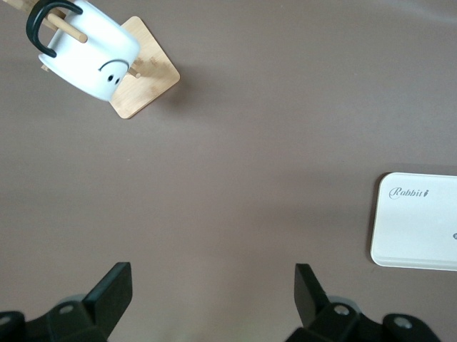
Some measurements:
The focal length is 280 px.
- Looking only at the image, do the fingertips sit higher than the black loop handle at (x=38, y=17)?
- No.
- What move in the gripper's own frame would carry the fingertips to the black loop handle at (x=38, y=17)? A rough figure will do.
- Left: 7in, up: 8in, forward: 6in.
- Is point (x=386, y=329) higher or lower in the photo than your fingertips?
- Lower.
